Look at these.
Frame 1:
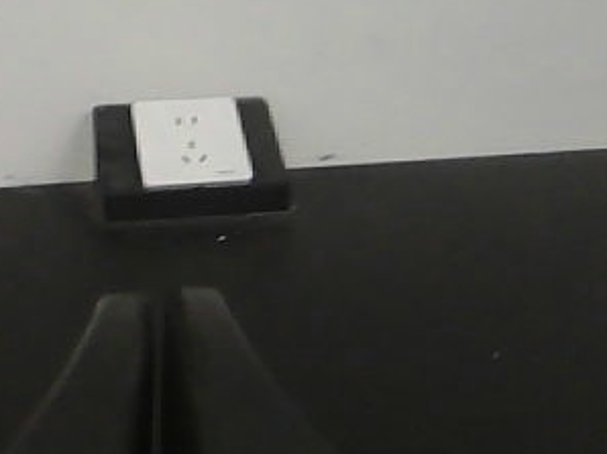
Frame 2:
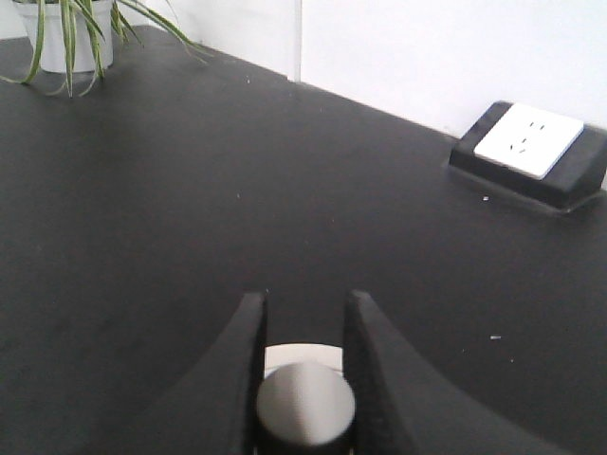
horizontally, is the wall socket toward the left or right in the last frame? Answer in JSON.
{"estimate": "right"}
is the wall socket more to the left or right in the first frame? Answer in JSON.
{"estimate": "left"}
